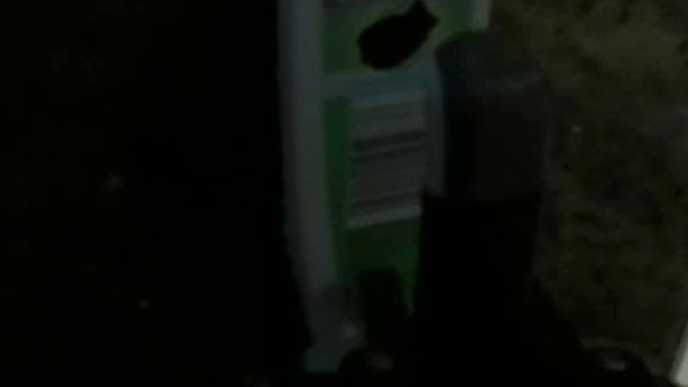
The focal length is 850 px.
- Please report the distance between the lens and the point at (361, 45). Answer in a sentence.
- As far as I can tell, the point at (361, 45) is 15.4 cm from the camera.
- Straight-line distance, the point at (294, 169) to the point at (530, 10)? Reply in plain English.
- Straight-line distance, the point at (294, 169) to the point at (530, 10): 7.9 cm.
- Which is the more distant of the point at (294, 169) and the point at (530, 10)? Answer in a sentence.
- Comparing the point at (530, 10) and the point at (294, 169), the more distant object is the point at (530, 10).
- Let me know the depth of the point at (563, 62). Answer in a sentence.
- From where the picture was taken, the point at (563, 62) is about 21.6 cm away.
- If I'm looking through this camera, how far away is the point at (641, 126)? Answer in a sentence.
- Looking through the camera, the point at (641, 126) is about 24.1 cm away.
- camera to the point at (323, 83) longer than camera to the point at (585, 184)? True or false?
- False.
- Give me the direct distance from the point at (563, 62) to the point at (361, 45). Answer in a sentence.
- As the crow flies, the point at (563, 62) to the point at (361, 45) is 8.0 cm.
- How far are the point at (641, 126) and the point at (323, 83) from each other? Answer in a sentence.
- The distance separating the point at (641, 126) and the point at (323, 83) is roughly 12.3 cm.
